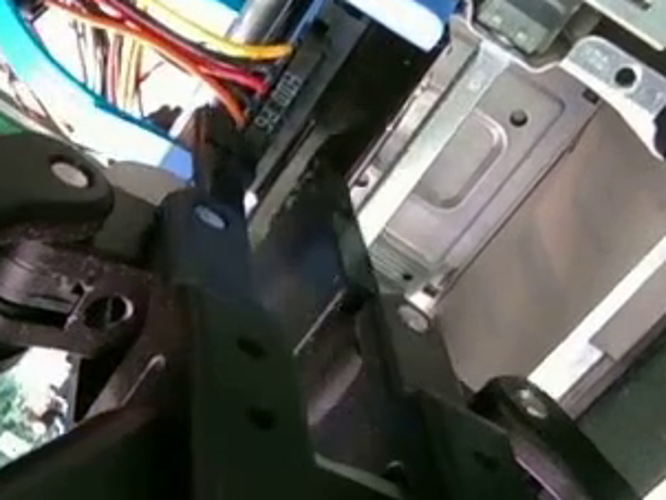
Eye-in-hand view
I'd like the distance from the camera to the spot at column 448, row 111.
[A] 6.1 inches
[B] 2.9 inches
A
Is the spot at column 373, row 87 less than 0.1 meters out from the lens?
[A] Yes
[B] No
B
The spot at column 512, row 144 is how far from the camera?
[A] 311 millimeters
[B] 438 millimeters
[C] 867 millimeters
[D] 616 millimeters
A
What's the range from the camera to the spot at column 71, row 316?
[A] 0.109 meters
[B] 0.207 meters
A
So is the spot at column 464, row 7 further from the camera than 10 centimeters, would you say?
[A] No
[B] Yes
B
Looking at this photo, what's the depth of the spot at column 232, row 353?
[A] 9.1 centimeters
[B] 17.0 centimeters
A
